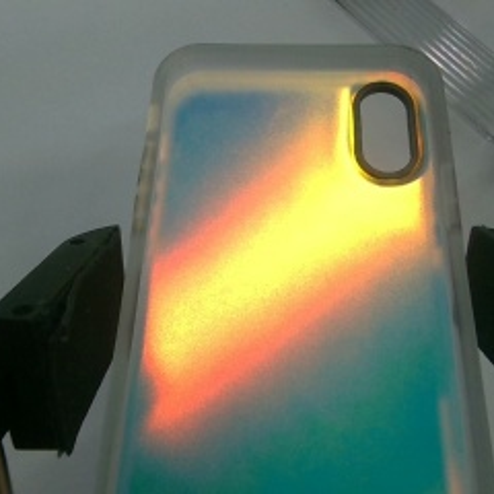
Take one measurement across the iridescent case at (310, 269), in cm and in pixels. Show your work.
Physical span ≈ 6.6 cm
Endpoints: (127, 268), (461, 270)
Apparent span = √((461 - 127)² + (270 - 268)²) = 334 px
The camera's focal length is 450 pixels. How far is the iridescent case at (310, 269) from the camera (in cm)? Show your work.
Distance from the camera = focal length · physical span / apparent span = 450 · 6.6 / 334 = 8.9 cm
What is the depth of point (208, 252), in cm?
9.0
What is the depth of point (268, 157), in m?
0.095
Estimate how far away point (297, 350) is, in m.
0.084
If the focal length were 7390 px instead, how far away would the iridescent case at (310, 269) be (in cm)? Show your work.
Distance from the camera = focal length · physical span / apparent span = 7390 · 6.6 / 334 = 146.0 cm
